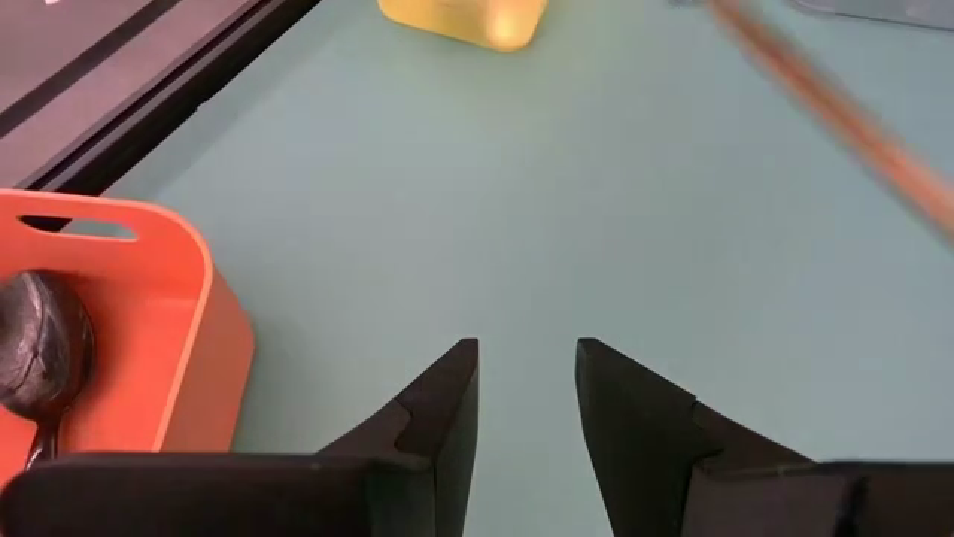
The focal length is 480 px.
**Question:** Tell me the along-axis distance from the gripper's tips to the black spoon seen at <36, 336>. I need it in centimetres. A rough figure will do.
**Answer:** Along the gripper's pointing direction, the black spoon seen at <36, 336> lies ahead of the fingertips by 9 cm.

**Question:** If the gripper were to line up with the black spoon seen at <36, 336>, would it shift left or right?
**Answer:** To reach the black spoon seen at <36, 336>, the hand has to go left.

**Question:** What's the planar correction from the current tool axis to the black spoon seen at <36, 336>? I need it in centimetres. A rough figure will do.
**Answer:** To line the gripper up with the black spoon seen at <36, 336> in its own frame, it should move 20 cm to the left and 4 cm down.

